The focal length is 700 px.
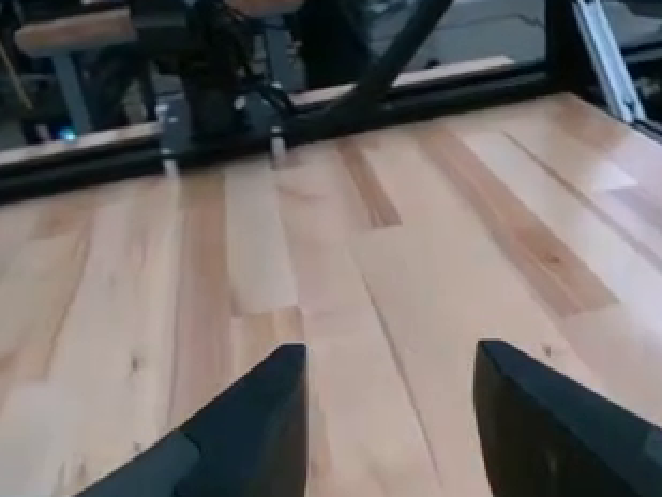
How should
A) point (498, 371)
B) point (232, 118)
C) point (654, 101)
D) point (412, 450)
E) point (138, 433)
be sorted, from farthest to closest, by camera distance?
point (654, 101), point (232, 118), point (138, 433), point (412, 450), point (498, 371)

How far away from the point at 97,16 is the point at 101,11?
6.3cm

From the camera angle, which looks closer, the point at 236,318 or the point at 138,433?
the point at 138,433

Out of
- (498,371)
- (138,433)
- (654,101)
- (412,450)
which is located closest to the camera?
(498,371)

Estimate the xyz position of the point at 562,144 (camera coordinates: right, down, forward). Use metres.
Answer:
(0.200, -0.090, 0.598)

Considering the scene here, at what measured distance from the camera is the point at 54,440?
35.6cm

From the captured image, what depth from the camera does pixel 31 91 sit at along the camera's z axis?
3.604m

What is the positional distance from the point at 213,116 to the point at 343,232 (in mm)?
239

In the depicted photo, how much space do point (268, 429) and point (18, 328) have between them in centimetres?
43.9

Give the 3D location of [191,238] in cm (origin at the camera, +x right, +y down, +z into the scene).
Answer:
(-10.9, -0.7, 54.5)

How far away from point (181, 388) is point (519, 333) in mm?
187

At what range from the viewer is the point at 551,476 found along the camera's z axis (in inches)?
3.03

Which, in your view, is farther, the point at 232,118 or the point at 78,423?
the point at 232,118

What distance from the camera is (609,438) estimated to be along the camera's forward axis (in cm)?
7.2

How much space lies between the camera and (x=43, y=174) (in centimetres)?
69.0

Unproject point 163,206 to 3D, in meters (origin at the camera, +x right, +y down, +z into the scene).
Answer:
(-0.147, -0.037, 0.611)

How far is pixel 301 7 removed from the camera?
1.771m

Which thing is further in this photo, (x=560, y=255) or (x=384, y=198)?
(x=384, y=198)

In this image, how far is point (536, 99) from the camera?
27.85 inches

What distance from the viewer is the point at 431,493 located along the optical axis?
0.952ft

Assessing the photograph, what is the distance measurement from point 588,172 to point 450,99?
20.3 cm

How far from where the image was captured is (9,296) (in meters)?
0.506

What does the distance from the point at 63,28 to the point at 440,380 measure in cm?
170.9
